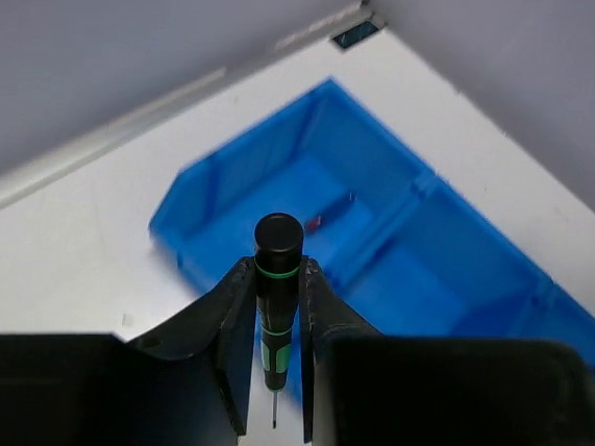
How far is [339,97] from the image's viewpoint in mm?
432

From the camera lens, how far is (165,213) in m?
0.363

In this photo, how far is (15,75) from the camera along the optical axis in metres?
0.350

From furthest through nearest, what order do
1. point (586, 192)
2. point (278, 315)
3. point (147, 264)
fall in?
point (586, 192), point (147, 264), point (278, 315)

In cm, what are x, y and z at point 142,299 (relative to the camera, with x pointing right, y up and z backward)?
(-15.1, -7.4, -39.5)

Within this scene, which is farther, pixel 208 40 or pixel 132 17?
pixel 208 40

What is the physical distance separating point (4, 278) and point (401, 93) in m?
0.556

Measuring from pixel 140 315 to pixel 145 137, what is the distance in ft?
0.685

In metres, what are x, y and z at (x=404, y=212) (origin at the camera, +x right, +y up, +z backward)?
(0.101, 0.010, -0.385)

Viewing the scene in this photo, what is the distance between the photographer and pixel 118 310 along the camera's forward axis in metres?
0.385

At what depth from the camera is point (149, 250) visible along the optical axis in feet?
1.370

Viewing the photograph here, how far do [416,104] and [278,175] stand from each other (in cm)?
26.8

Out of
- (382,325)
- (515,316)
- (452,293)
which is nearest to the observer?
(515,316)

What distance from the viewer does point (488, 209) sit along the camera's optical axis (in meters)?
0.564

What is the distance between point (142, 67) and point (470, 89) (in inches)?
21.08

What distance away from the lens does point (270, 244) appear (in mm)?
126

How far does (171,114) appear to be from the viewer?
50.1cm

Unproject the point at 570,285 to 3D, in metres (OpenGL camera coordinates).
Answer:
(0.365, -0.083, -0.545)

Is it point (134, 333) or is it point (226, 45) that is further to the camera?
point (226, 45)

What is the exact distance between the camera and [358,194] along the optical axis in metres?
0.498

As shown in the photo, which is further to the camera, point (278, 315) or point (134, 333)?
point (134, 333)

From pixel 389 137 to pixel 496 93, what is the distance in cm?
36.6

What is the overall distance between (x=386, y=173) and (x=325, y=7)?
14.16 inches
